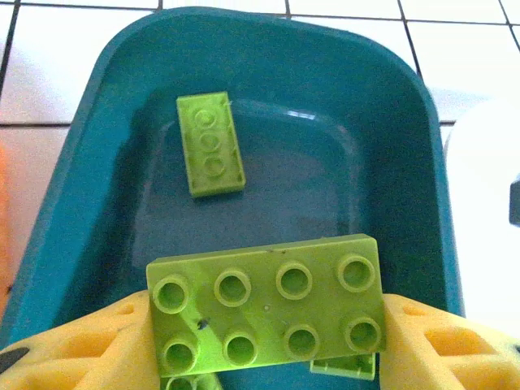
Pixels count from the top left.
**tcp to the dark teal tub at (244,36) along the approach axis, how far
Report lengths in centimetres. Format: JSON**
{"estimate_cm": 12.2}

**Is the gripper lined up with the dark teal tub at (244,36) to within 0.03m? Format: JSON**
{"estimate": false}

